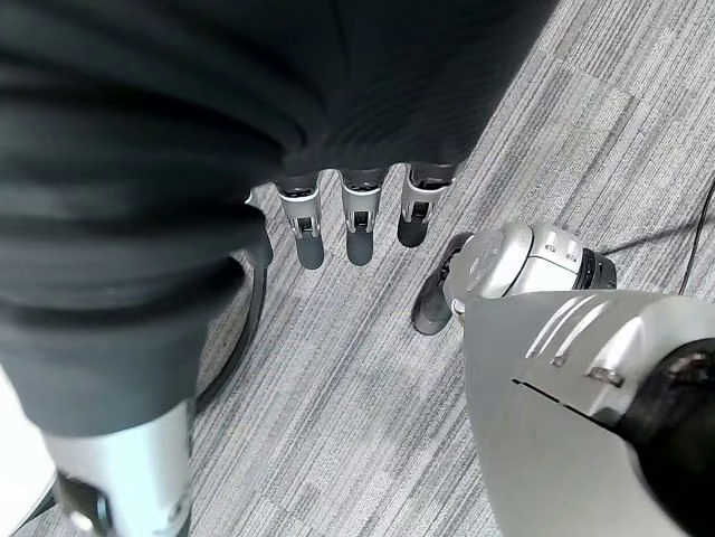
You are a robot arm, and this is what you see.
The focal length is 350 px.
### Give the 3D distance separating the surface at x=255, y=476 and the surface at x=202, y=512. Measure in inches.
Close to 5.0 inches.

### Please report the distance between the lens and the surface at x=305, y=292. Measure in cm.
Maybe 60.9 centimeters.

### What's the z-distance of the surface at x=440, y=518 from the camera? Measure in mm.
Depth: 611 millimeters.

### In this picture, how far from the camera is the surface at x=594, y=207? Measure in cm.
Its depth is about 56.7 centimeters.

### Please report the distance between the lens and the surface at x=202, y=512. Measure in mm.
About 651 millimeters.

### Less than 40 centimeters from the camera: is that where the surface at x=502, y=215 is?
nope

